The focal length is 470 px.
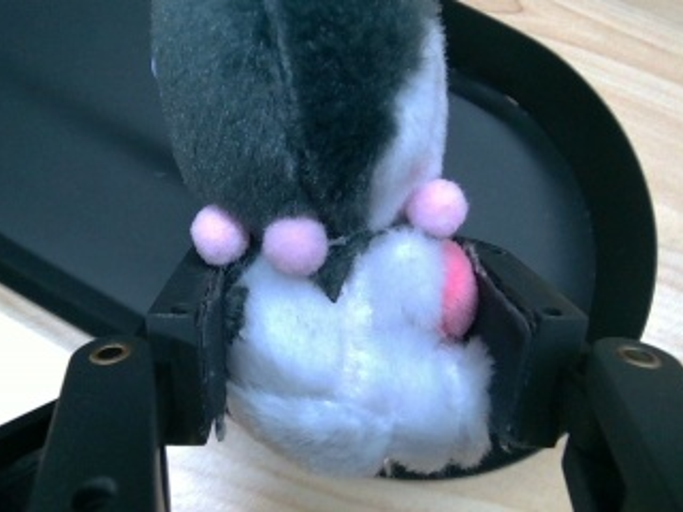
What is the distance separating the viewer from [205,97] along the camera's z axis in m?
0.067

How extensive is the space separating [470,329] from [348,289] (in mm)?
28

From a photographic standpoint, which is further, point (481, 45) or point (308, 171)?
point (481, 45)

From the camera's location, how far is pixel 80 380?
2.34 inches

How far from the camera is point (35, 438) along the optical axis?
0.063 meters

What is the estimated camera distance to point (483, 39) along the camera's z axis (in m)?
0.176

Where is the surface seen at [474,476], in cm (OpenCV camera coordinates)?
(4.4, 7.3, 15.6)

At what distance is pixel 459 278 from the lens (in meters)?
0.088

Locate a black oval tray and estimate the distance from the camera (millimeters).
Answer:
[16,137], 171 millimeters

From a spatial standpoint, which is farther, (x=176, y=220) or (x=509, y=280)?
(x=176, y=220)

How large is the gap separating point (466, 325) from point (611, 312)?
94 mm

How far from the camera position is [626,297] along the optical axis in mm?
153

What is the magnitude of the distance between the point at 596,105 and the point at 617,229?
0.042m

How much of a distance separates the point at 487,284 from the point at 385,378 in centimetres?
2.8

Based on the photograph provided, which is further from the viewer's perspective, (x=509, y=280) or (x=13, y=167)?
(x=13, y=167)

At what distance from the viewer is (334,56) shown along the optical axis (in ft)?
0.208

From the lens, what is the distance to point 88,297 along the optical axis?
0.159 metres

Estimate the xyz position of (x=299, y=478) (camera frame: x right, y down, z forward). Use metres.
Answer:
(-0.014, 0.074, 0.152)
